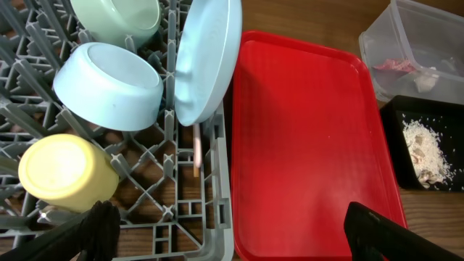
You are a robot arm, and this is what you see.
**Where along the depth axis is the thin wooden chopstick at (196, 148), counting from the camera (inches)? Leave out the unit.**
12.3

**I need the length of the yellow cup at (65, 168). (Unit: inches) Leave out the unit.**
3.7

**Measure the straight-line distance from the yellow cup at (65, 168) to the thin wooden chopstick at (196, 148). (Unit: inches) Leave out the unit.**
5.8

